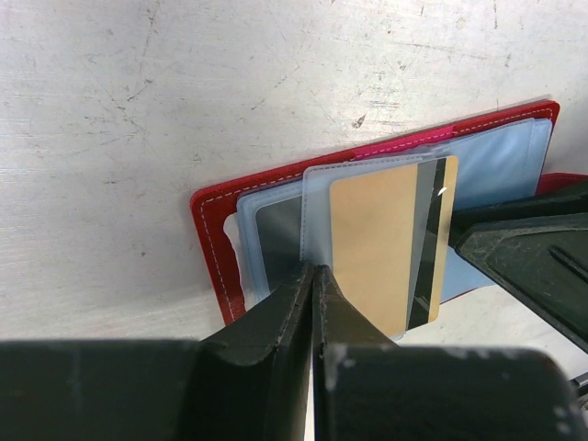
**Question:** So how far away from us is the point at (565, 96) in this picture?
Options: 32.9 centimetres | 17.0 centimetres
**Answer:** 17.0 centimetres

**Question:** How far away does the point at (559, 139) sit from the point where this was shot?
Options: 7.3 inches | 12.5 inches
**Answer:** 7.3 inches

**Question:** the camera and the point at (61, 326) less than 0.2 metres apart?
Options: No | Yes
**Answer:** Yes

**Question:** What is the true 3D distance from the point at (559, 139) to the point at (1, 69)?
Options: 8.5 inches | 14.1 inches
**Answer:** 8.5 inches

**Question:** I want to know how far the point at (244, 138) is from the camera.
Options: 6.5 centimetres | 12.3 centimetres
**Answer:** 12.3 centimetres

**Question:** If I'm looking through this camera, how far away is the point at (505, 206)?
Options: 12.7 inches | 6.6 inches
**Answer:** 6.6 inches

